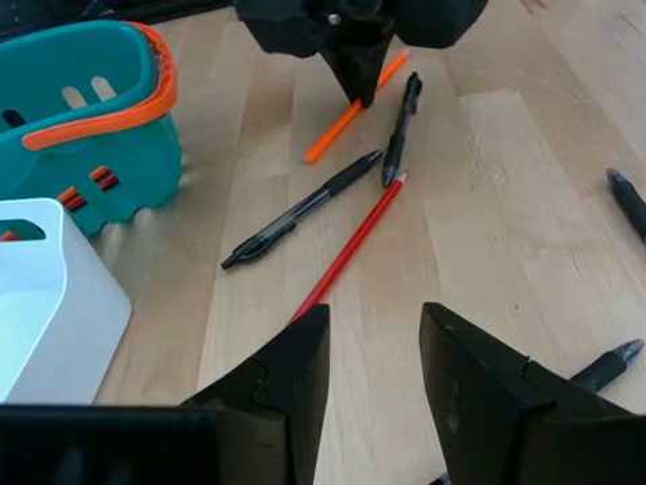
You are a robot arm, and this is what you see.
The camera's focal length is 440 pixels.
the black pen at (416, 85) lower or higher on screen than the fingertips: higher
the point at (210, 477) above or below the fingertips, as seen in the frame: below
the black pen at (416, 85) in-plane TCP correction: 5.6 centimetres to the right / 5.8 centimetres up
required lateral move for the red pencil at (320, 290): left
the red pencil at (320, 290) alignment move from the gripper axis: 2.1 centimetres to the left / 5.8 centimetres down
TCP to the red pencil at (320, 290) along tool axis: 14.0 centimetres
